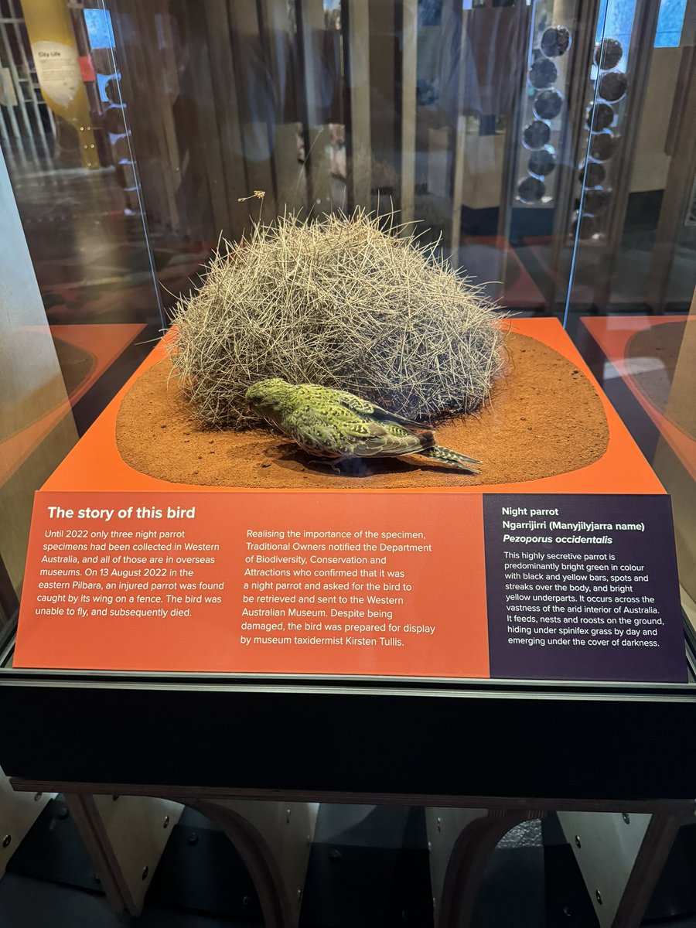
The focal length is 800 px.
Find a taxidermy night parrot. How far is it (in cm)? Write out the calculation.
Position in the image: (346, 424)
Endpoints: (246, 394), (478, 463)
Span in pixels = √((478 - 246)² + (463 - 394)²) = 242 px
Physical span ≈ 22.5 cm
Depth = focal length × physical span / span in pixels = 800 × 22.5 / 242 = 74.4 cm
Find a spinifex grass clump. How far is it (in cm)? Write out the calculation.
Position in the image: (337, 322)
Endpoints: (175, 314), (498, 330)
Span in pixels = √((498 - 175)² + (330 - 314)²) = 323 px
Physical span ≈ 34.8 cm
Depth = focal length × physical span / span in pixels = 800 × 34.8 / 323 = 86.2 cm
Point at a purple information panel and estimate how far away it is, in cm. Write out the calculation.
Position in the image: (581, 588)
Endpoints: (483, 523), (684, 655)
Span in pixels = √((684 - 483)² + (655 - 523)²) = 240 px
Physical span ≈ 18.7 cm
Depth = focal length × physical span / span in pixels = 800 × 18.7 / 240 = 62.3 cm
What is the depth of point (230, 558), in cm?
64.3
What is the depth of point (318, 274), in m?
0.86
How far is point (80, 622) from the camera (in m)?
0.65
